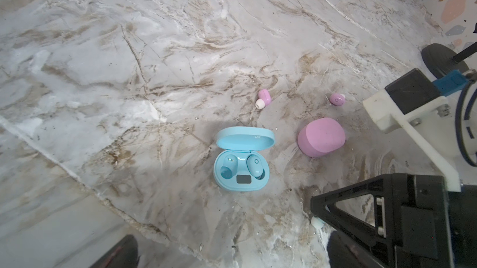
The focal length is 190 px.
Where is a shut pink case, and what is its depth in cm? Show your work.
Location: (321, 136)
Edge pixels: (298, 146), (342, 127)
Apparent size = √((342 − 298)² + (146 − 127)²) = 48 px
Physical size ≈ 6.2 cm
Distance = focal length × physical size ÷ apparent size = 190 × 6.2 ÷ 48 = 24.5 cm
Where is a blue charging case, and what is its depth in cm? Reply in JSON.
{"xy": [242, 181], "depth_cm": 19.2}
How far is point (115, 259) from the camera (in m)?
0.077
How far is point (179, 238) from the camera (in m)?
0.175
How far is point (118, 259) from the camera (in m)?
0.079
